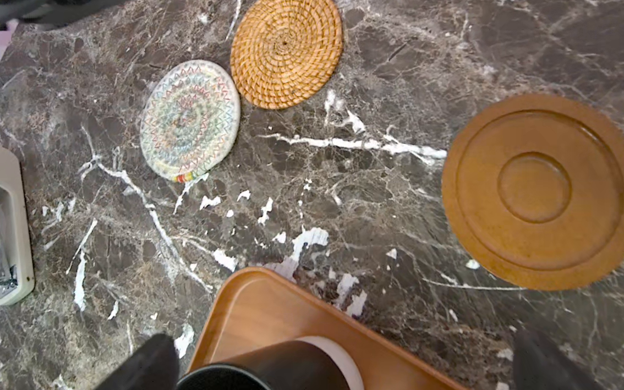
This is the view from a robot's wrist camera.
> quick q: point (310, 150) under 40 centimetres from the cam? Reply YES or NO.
YES
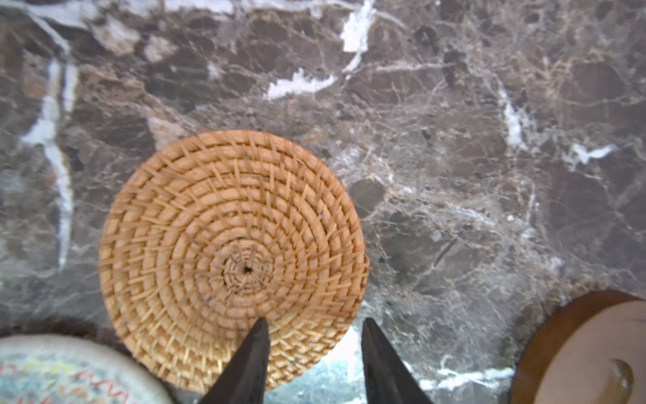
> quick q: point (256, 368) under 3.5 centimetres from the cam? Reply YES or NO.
NO
